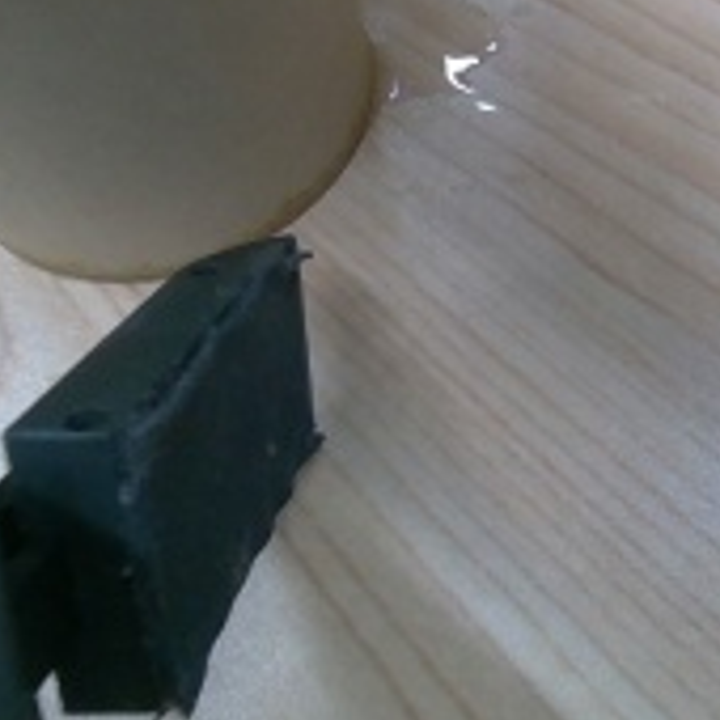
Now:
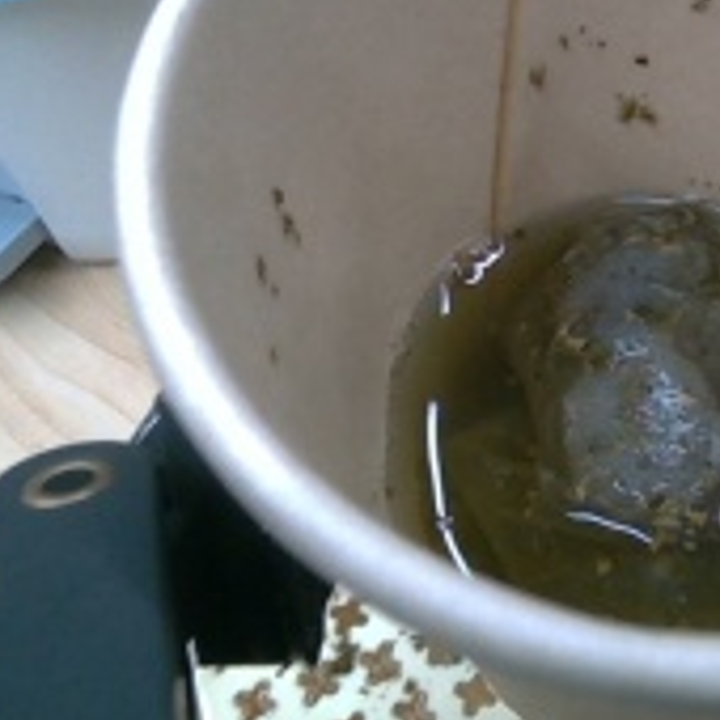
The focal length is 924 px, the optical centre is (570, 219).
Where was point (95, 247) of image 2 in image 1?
out of view
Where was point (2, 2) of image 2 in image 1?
out of view
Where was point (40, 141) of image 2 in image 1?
out of view
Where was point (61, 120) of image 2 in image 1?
out of view
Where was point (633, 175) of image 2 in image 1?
out of view
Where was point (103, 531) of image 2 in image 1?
on the gripper
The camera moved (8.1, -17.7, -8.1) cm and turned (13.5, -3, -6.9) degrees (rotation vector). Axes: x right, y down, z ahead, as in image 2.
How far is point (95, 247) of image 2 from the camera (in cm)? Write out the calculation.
Match in image 1: out of view, so can't triangulate
Depth by eye ≈ 35.1 cm
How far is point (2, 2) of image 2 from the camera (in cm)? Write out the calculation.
Match in image 1: out of view, so can't triangulate
Depth by eye ≈ 26.9 cm
